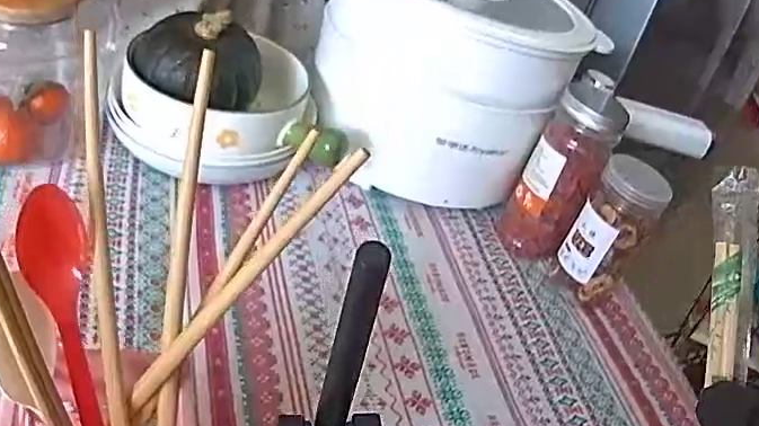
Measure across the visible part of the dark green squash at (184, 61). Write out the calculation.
Actual span ≈ 10.3 cm
Opposite edges: (129, 61), (261, 61)
Span in pixels = 261 − 129 = 132 px
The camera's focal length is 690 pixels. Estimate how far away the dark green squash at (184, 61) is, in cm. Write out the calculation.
Depth = focal length × actual span / span in pixels = 690 × 10.3 / 132 = 53.8 cm
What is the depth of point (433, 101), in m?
0.523
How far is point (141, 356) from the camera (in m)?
0.284
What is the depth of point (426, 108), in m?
0.527
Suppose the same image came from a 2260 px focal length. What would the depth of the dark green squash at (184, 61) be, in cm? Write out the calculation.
Depth = focal length × actual span / span in pixels = 2260 × 10.3 / 132 = 176.3 cm
